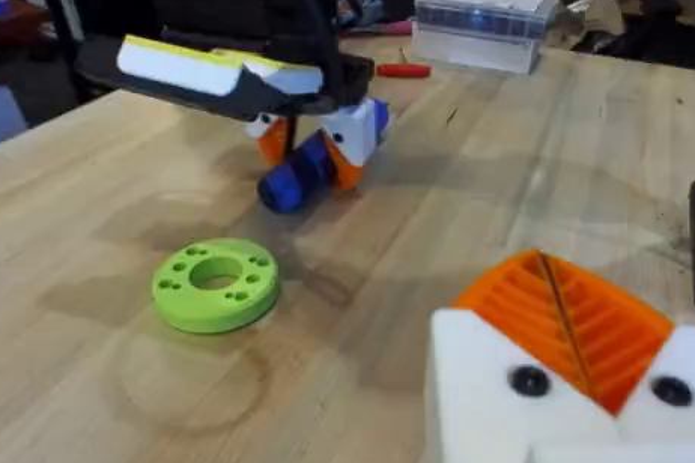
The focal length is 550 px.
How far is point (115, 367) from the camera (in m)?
0.355
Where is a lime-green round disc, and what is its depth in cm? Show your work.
Position in the image: (215, 289)
Edge pixels: (152, 286), (277, 286)
Apparent span = 277 − 152 = 125 px
Real span ≈ 8.8 cm
Depth = focal length × real span / apparent span = 550 × 8.8 / 125 = 38.7 cm
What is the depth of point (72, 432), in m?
0.317
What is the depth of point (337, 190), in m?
0.536
